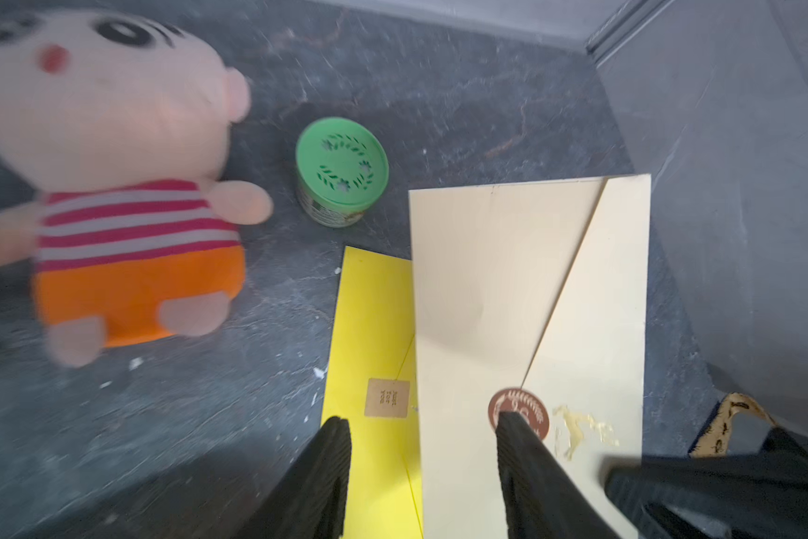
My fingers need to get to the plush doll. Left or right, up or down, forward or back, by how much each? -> left 0.158 m; up 0.046 m; forward 0.100 m
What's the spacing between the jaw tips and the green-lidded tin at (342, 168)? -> 0.192 m
